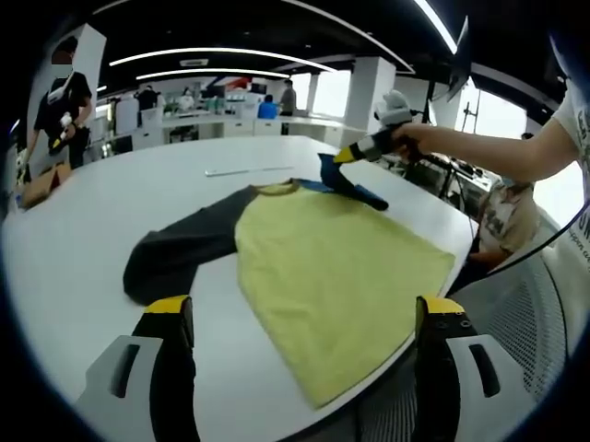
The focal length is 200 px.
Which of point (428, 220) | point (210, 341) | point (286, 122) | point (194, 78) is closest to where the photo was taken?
point (210, 341)

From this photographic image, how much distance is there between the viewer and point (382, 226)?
1.273 feet

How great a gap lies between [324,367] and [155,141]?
2.495 m

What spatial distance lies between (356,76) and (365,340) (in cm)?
480.2

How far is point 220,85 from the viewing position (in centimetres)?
462.3

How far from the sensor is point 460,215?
1.797ft

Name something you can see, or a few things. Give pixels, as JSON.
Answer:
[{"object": "white table", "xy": [83, 239]}]

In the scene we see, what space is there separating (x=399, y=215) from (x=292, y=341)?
407mm

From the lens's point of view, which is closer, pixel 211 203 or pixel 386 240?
pixel 386 240

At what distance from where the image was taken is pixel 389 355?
159 millimetres

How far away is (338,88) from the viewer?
4.454 meters

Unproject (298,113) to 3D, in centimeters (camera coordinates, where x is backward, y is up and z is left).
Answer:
(-411.5, 244.5, 11.3)

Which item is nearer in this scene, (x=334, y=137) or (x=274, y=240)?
(x=274, y=240)

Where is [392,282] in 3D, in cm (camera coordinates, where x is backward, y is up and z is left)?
(-25.7, -9.4, -13.2)

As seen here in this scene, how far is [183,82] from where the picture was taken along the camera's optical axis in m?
4.023

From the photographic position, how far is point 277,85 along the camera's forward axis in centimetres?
536.5

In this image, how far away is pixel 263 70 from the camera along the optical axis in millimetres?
5061

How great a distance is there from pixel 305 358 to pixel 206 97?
21.477ft
